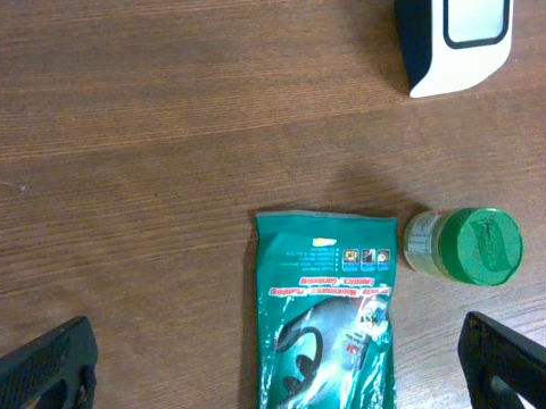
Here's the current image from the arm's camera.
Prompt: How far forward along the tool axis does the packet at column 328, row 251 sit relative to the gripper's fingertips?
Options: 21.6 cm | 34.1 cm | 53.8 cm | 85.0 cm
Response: 21.6 cm

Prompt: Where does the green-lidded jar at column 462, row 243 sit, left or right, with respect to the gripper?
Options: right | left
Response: right

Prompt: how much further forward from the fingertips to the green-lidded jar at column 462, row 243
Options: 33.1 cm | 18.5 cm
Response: 18.5 cm

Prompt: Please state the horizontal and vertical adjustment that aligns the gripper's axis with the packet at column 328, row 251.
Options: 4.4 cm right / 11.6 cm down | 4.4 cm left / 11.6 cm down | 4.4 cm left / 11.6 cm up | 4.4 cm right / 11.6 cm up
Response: 4.4 cm right / 11.6 cm down

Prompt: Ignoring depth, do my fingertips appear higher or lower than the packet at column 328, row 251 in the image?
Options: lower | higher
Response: lower

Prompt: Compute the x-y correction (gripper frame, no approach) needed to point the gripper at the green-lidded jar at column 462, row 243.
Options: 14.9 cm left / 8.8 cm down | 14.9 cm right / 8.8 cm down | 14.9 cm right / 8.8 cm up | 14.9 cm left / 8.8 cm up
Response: 14.9 cm right / 8.8 cm down

